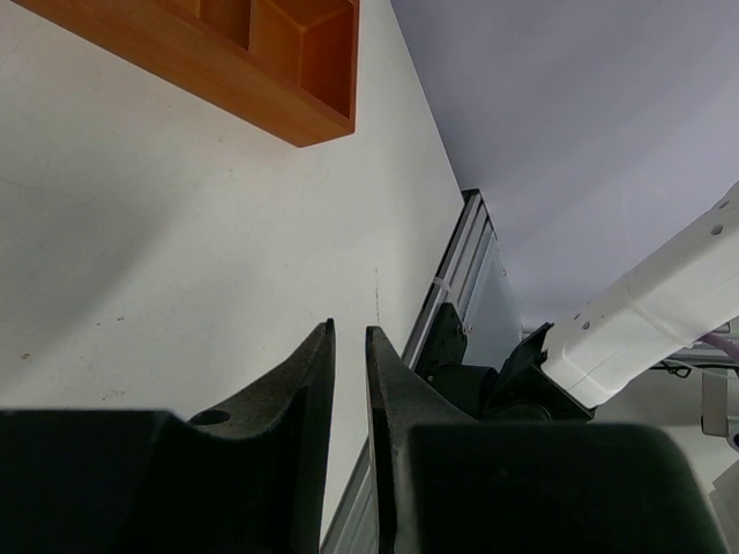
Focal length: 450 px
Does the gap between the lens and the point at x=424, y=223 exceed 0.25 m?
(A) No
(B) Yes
B
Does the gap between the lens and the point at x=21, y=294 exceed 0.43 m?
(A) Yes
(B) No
B
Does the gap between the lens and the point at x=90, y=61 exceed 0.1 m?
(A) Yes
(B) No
A
